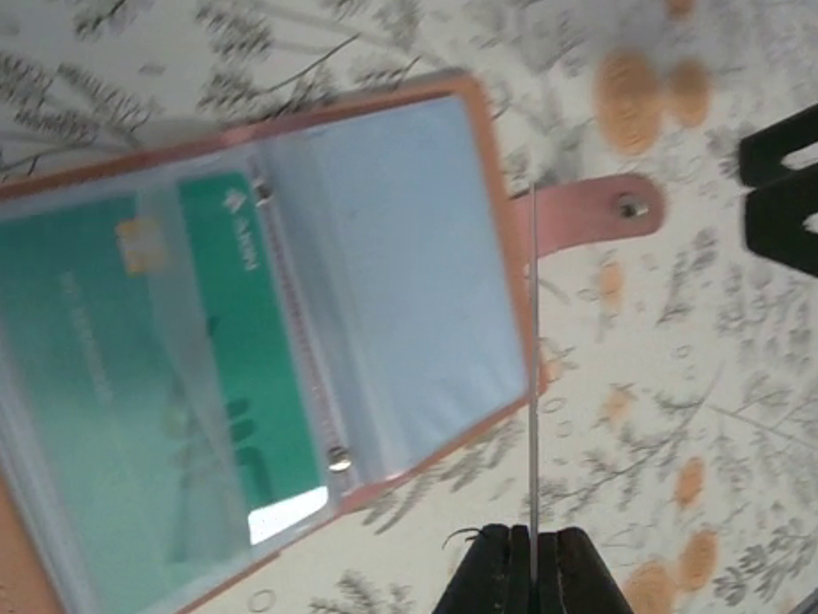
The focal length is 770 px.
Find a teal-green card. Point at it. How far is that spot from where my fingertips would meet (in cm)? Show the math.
Where the fingertips would meet: at (536, 568), depth ≈ 9.5 cm
Teal-green card: at (133, 291), depth ≈ 15.7 cm
Ahead = object depth - fingertip depth = 15.7 - 9.5 = 6.2 cm
Right of the fingertips ≈ -8.1 cm
Down from the fingertips ≈ -3.4 cm
Straight-line distance = √(ahead² + right² + down²) = √(6.2² + (-8.1)² + (-3.4)²) = 10.8 cm
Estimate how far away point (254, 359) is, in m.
0.177
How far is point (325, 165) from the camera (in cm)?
18.7
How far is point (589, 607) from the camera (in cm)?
6.9
